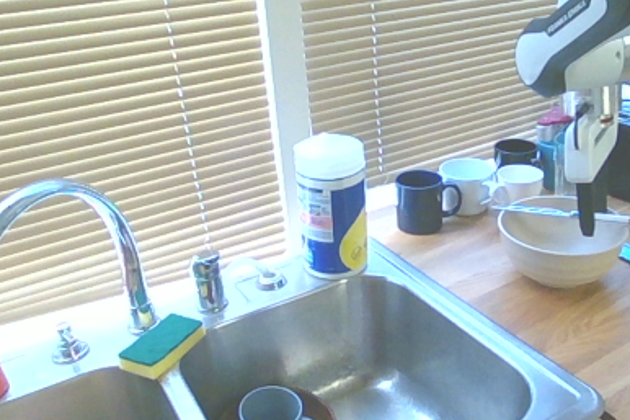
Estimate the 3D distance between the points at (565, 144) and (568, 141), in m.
0.006
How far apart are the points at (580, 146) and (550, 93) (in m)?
0.101
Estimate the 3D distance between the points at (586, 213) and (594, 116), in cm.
13.8
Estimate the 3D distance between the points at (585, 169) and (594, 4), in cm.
26.7
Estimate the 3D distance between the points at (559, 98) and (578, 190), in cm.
13.3
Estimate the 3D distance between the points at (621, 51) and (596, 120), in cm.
13.7
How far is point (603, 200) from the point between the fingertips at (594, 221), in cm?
4.5
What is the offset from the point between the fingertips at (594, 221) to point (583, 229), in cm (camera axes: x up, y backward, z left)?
-1.0, 3.7, 3.0
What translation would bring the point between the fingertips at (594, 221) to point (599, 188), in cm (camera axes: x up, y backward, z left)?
4.9, -2.1, -1.5
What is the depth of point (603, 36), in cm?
66.0
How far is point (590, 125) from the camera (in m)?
0.855
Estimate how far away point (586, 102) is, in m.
0.880
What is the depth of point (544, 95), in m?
0.800
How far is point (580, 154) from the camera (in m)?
0.852
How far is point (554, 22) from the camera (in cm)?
72.5
